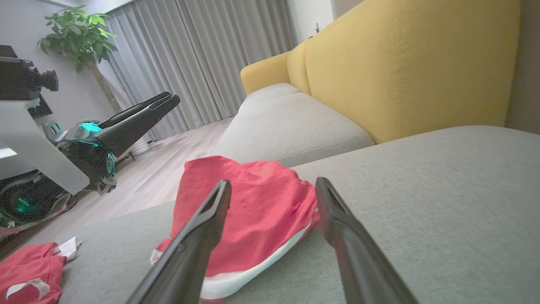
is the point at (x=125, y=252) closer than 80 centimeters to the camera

Yes

